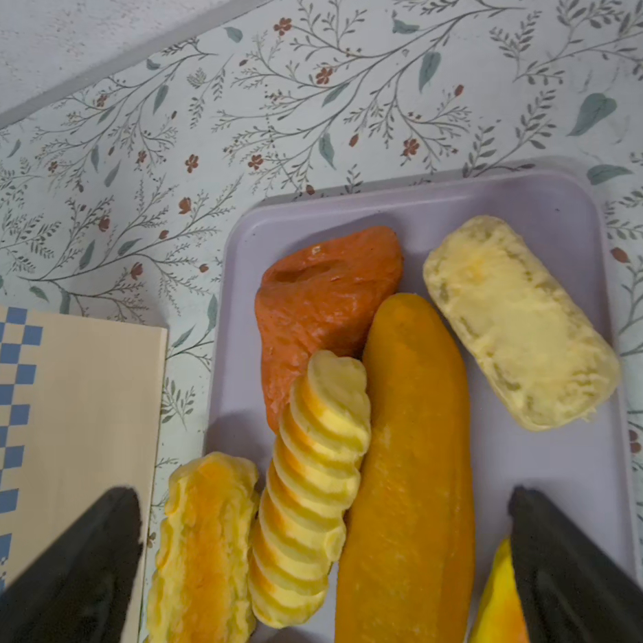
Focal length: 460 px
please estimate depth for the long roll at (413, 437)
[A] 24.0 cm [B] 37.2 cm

[A] 24.0 cm

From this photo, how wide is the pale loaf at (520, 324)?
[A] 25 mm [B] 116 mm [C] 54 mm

[C] 54 mm

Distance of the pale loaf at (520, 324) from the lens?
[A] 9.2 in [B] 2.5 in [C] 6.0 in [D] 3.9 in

[A] 9.2 in

